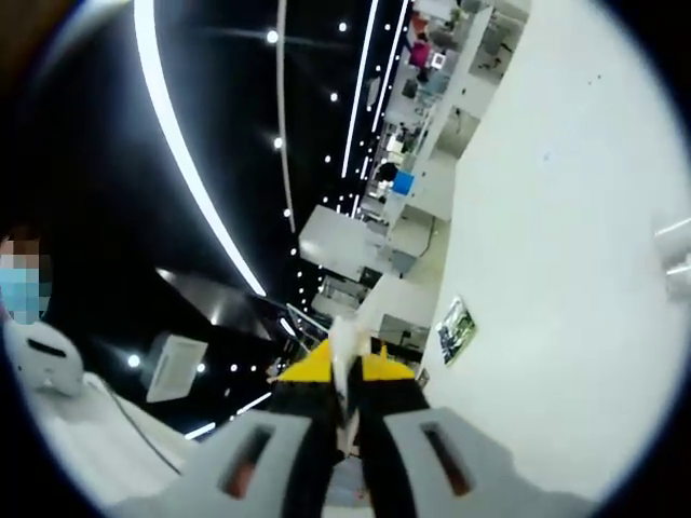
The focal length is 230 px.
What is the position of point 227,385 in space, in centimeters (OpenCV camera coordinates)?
(-270.4, 292.1, 397.4)

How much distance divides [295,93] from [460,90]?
235.2 centimetres

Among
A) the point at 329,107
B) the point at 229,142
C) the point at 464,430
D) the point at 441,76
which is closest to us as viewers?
the point at 464,430

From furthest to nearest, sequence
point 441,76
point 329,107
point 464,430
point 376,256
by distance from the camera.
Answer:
point 376,256 > point 329,107 > point 441,76 > point 464,430

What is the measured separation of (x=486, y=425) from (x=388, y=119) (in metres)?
6.416

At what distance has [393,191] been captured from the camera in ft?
10.270

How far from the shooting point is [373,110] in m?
4.996

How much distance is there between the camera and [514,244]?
34.7 cm

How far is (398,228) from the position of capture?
3.863 meters

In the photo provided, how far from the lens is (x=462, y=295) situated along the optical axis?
0.499 metres

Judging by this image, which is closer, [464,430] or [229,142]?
[464,430]

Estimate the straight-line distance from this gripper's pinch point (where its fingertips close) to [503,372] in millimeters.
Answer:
275

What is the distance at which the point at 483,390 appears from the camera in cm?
26.7

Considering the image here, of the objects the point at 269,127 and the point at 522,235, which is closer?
the point at 522,235

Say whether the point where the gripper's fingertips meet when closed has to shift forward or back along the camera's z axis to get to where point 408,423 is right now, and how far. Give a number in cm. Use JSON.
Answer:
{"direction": "back", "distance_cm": 7.7}

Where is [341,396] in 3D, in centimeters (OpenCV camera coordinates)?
(-0.2, 5.9, 8.3)

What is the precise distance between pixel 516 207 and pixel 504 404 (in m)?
0.371

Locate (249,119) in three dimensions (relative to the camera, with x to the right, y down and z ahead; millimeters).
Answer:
(-1182, -1673, 2201)

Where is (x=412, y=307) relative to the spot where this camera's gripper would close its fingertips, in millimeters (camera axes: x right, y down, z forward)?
(630, 436, 1977)

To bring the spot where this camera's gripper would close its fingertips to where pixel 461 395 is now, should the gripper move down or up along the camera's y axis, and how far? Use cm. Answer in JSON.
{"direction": "down", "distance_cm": 19.6}

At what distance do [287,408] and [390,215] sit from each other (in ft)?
12.437

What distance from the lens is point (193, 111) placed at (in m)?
1.435

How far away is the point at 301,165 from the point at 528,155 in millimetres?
4066

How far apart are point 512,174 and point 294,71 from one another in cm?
329.3

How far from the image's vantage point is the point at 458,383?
1.130 ft

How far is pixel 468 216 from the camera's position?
640 millimetres

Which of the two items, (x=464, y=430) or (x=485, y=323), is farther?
(x=485, y=323)
